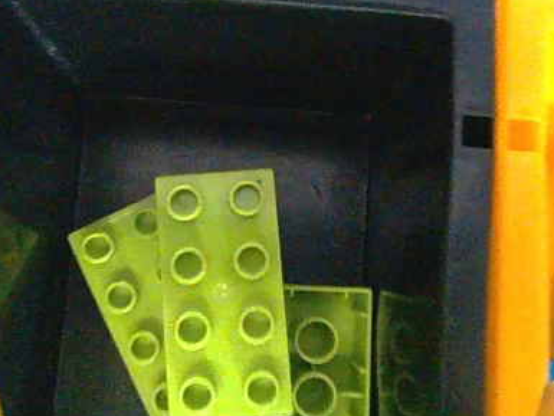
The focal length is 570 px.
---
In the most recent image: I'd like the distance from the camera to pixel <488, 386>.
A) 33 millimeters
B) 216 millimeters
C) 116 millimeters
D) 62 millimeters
C) 116 millimeters
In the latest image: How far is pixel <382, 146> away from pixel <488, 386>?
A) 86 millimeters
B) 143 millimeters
A) 86 millimeters
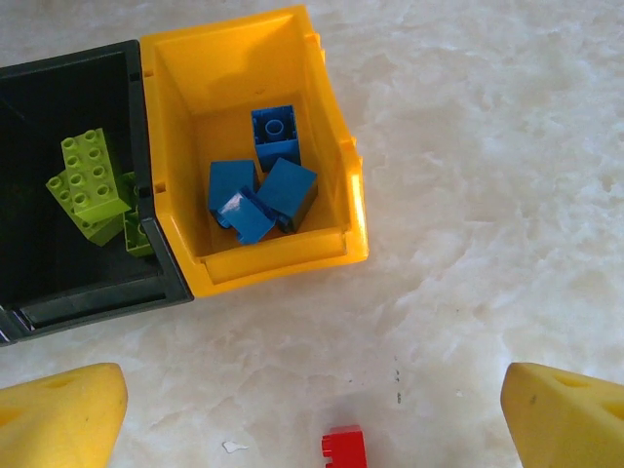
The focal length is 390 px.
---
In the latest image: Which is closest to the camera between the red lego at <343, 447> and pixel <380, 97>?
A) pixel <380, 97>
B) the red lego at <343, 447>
B) the red lego at <343, 447>
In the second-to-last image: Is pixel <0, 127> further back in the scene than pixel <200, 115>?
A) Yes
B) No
B) No
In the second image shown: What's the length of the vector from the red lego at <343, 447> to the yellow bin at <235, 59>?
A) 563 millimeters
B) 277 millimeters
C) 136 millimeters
B) 277 millimeters
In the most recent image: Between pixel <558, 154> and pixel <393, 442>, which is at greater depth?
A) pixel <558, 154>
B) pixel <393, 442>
A) pixel <558, 154>
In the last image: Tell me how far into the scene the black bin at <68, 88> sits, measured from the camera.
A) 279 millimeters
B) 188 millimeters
A) 279 millimeters
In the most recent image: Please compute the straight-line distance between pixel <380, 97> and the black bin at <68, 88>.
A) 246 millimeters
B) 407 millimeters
A) 246 millimeters
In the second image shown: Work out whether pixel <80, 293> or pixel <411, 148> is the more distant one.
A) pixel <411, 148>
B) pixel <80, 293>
A) pixel <411, 148>
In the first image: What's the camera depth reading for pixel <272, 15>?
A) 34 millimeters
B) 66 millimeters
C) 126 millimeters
C) 126 millimeters
